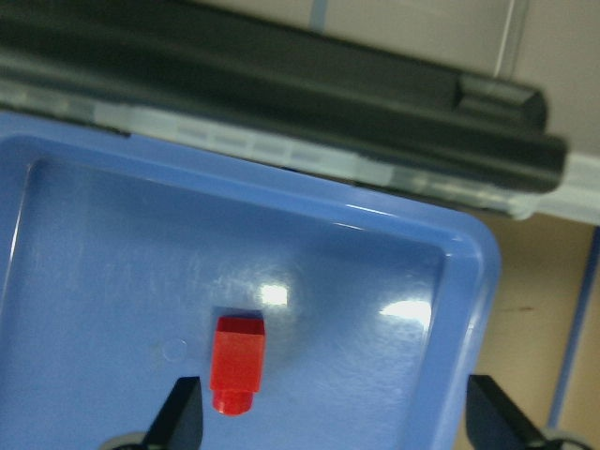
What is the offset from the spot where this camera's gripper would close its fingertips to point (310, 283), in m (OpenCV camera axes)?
(-0.007, -0.018, 0.139)

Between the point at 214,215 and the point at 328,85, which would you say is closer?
the point at 328,85

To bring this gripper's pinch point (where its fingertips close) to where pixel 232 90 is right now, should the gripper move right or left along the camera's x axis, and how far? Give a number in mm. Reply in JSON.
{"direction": "left", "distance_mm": 31}

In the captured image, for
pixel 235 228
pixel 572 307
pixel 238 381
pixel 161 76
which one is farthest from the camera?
pixel 572 307

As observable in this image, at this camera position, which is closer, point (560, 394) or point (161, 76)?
point (161, 76)

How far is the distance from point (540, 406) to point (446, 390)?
0.095m

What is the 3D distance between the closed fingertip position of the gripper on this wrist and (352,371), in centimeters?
15.7

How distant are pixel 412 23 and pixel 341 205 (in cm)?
13.5

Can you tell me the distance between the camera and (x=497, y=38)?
0.983ft

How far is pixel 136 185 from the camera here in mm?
279

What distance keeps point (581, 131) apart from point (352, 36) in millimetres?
182

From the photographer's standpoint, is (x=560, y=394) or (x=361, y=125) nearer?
(x=361, y=125)

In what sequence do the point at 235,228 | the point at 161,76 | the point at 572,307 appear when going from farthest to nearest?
1. the point at 572,307
2. the point at 235,228
3. the point at 161,76

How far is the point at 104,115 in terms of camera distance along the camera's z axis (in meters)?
0.119

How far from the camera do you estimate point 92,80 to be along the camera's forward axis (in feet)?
0.361

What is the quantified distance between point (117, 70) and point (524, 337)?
0.326 meters

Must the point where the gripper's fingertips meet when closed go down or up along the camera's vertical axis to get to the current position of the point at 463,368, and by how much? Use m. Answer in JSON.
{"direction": "down", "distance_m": 0.039}

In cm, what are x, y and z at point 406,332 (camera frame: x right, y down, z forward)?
(7.4, 7.7, 31.1)

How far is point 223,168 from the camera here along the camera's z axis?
0.256 meters

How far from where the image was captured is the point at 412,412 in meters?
0.315

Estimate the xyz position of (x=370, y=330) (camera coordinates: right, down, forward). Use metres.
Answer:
(0.047, 0.075, 0.308)

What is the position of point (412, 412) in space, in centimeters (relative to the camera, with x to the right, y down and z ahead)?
(7.9, 13.7, 31.5)

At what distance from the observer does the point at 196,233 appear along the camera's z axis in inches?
11.29

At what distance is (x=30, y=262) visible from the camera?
0.274 meters

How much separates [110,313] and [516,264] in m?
0.286

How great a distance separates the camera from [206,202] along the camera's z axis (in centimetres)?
28.6

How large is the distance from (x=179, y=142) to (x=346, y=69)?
0.172 ft
